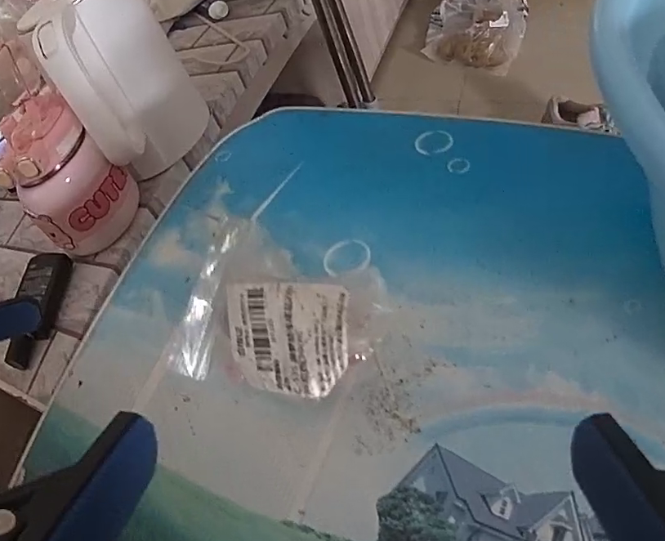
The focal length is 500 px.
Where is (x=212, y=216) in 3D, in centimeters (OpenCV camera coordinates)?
(-6.5, -2.9, 26.5)

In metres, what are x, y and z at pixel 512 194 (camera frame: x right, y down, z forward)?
(0.082, -0.035, 0.217)

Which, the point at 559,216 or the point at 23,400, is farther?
the point at 23,400

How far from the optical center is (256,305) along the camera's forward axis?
0.172m

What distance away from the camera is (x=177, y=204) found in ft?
0.922

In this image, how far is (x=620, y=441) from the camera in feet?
0.280

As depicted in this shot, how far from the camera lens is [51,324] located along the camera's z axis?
42.9 centimetres

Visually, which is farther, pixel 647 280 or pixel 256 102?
pixel 256 102

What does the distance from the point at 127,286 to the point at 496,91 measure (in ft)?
3.422

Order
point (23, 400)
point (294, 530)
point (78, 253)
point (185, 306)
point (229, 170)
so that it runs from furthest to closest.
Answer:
point (78, 253) > point (23, 400) > point (229, 170) > point (185, 306) > point (294, 530)

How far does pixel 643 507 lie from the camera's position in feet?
0.224

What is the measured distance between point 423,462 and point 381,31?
110.9 cm

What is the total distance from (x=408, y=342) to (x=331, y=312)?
45 millimetres

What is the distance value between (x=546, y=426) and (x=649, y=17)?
155 millimetres

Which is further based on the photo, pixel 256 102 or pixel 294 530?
pixel 256 102

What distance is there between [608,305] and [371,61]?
3.271 feet

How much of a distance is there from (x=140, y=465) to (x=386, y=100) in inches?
45.25

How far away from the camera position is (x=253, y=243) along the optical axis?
0.244 meters

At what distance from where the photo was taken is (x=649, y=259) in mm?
178

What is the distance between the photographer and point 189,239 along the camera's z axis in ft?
0.853

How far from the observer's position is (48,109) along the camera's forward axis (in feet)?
1.257

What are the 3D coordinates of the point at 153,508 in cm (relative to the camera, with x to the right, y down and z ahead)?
(-7.3, 9.5, 17.6)

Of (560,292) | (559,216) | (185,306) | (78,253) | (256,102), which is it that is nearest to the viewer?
(560,292)
